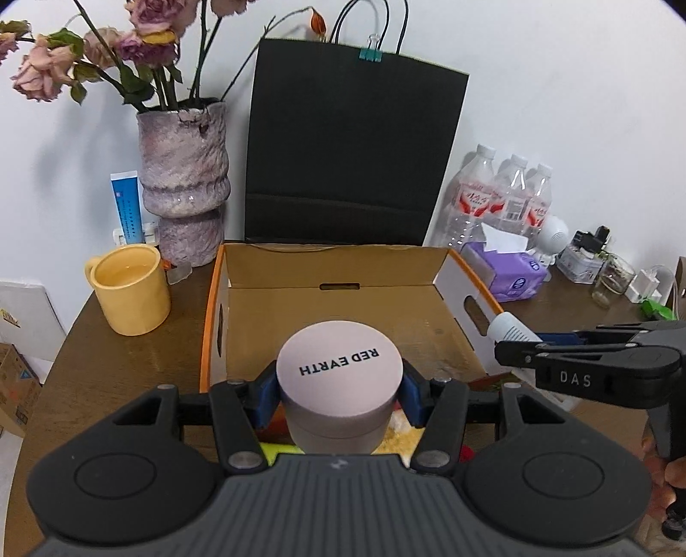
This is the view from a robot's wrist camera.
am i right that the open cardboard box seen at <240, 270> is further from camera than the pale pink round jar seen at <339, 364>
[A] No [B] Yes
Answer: B
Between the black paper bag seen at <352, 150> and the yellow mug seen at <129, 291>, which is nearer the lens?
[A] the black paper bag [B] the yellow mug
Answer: B
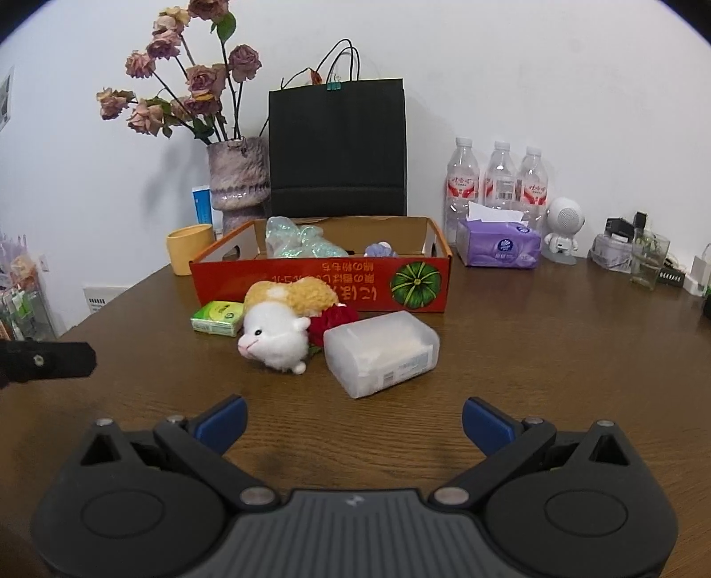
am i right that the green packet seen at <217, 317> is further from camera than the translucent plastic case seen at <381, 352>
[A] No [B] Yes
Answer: B
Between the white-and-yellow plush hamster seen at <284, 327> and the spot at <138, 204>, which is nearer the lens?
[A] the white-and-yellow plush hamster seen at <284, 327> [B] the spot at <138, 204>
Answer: A
